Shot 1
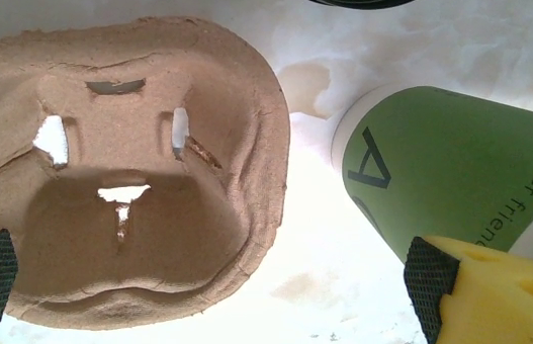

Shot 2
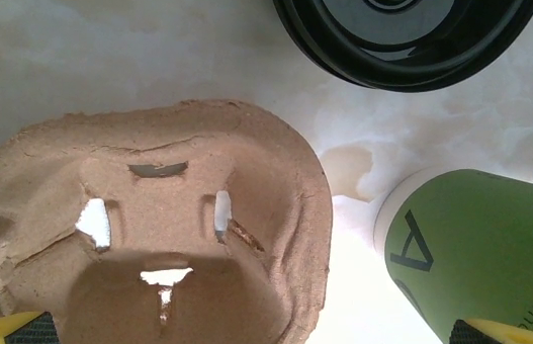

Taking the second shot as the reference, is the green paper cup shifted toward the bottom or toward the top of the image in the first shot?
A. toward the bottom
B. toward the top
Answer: B
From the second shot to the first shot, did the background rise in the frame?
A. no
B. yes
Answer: B
